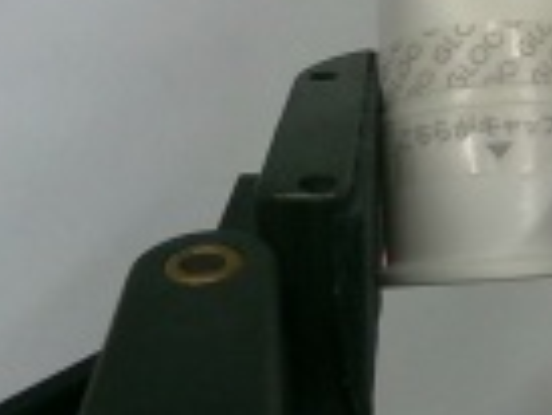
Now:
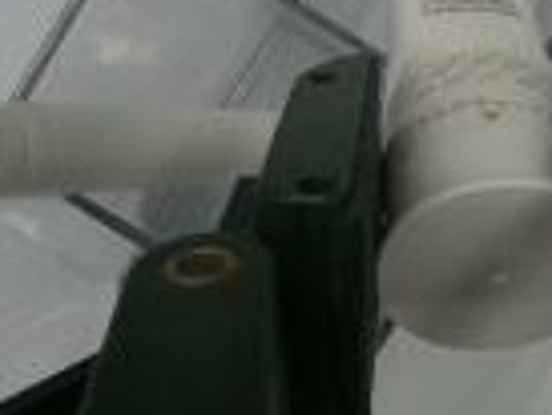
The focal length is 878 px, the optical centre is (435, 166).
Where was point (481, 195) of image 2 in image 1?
moved
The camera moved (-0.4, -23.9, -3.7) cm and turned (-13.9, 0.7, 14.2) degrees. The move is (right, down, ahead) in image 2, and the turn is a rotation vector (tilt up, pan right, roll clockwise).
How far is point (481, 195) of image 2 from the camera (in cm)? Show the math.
Same point in image 1: it moved, so can't triangulate
Depth by eye ≈ 9.2 cm
